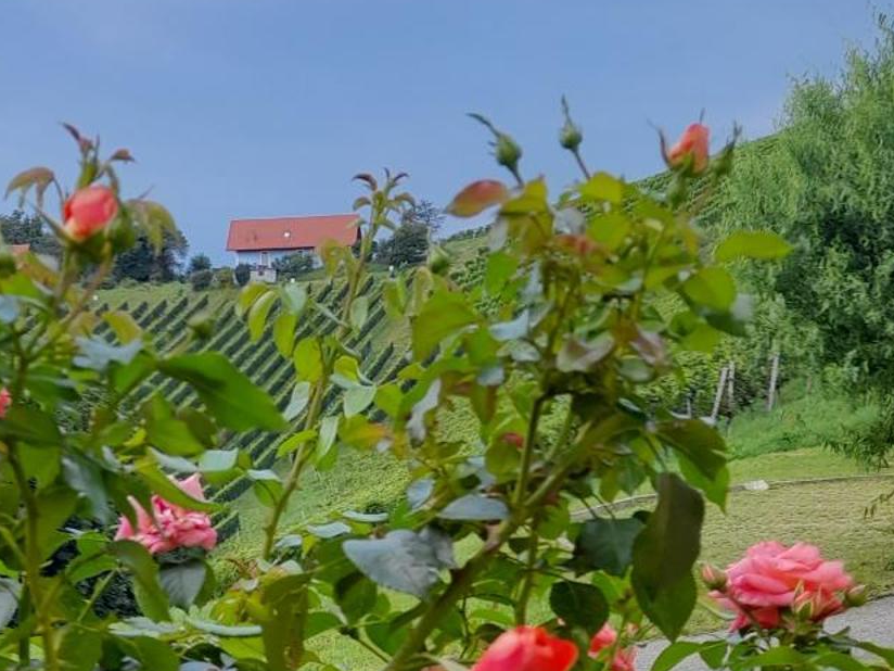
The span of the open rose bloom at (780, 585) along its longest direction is 0.09 m.
